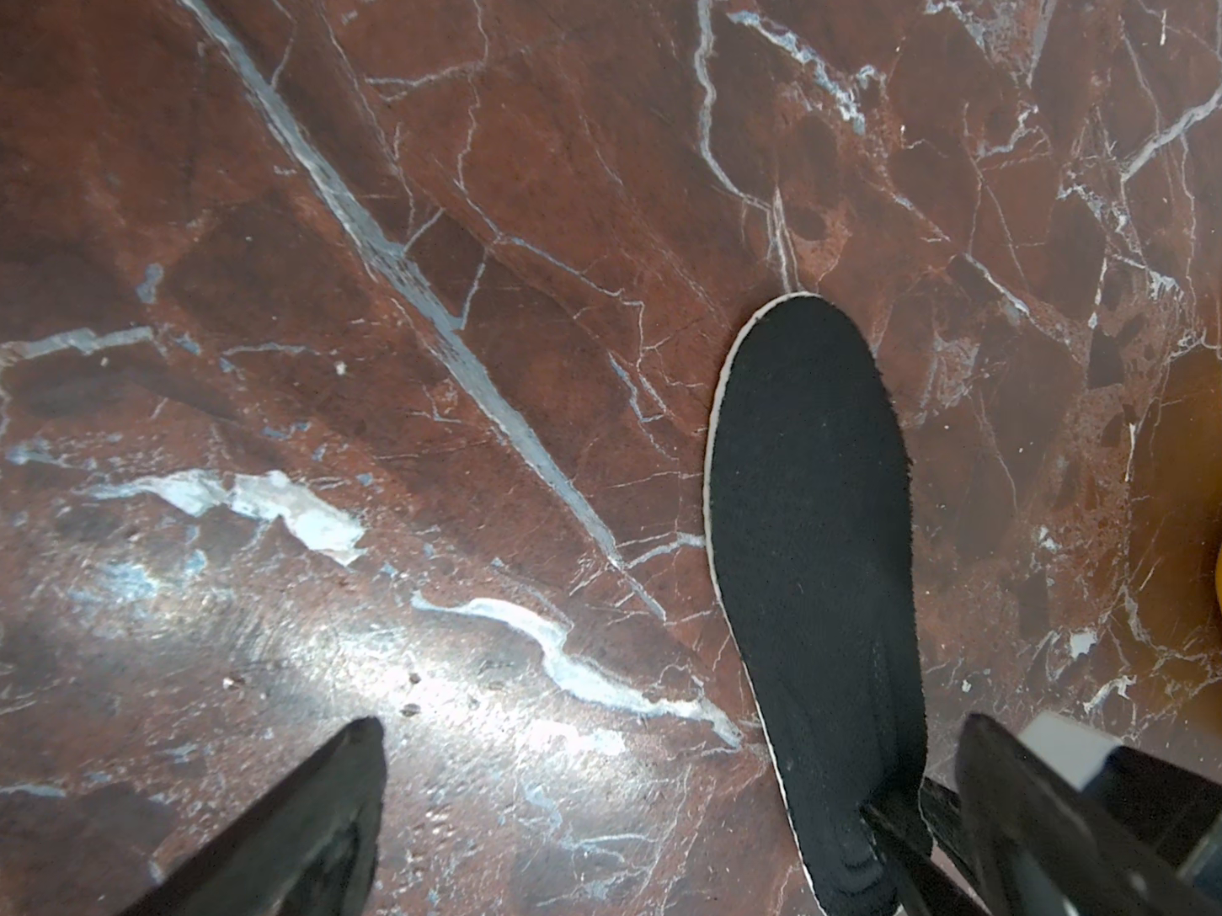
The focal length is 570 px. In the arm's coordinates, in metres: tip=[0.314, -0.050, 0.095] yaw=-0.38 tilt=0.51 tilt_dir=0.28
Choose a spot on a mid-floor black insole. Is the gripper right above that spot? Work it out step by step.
Mid-floor black insole: at (808, 511)
Where the gripper would land: (562, 562)
Gap right in the picture ≈ 0.083 m
Gap up in the picture ≈ 0.007 m
Picture right, in the arm's axes = (cos(yaw), sin(yaw)) = (cos(-0.38), sin(-0.38)) = (0.929, -0.371)
Picture up, in the arm's axes = (-sin(yaw), cos(yaw)) = (0.371, 0.929)
Move = gap right × picture right + gap up × picture up = 0.083 × (0.929, -0.371) + 0.007 × (0.371, 0.929) = (0.080, -0.024) m
Goal = tip + move = (0.314, -0.050) + (0.080, -0.024) = (0.394, -0.074) m
Distance to move = √(0.080² + (-0.024)²) = 0.084 m
Lined up (within 0.02 m)? 0.084 ≥ 0.02, so no
